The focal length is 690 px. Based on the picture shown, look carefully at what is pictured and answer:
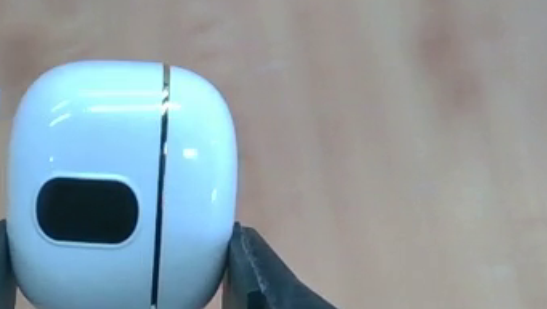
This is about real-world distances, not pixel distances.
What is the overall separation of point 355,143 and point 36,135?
0.314 metres

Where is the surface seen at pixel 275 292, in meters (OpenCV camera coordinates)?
(0.000, 0.021, 0.104)

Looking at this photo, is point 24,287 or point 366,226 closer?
point 24,287

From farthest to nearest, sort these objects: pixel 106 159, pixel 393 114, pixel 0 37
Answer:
pixel 393 114 → pixel 0 37 → pixel 106 159

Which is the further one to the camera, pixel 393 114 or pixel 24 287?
pixel 393 114

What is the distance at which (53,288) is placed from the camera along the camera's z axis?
124 millimetres

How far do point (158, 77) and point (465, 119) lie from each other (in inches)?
15.24

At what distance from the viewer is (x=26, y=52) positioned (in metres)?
0.305

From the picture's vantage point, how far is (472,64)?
0.496m

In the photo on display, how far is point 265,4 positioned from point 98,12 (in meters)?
0.104

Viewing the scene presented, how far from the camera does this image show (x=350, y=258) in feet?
1.332

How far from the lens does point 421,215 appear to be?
0.446 m

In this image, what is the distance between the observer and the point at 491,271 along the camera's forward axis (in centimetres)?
47.7

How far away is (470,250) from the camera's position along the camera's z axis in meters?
0.468

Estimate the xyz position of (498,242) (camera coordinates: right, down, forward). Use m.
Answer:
(0.142, 0.058, 0.485)

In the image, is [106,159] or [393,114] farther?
[393,114]

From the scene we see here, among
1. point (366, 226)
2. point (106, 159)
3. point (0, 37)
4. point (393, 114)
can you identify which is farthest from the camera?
point (393, 114)

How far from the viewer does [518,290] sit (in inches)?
19.28

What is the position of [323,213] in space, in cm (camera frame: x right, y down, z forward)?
(2.6, 3.3, 39.9)

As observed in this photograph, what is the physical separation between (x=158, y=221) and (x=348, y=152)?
0.301 metres

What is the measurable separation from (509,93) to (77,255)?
1.448ft

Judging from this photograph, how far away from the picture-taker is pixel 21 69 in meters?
0.302

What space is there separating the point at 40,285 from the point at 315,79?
30.1 centimetres
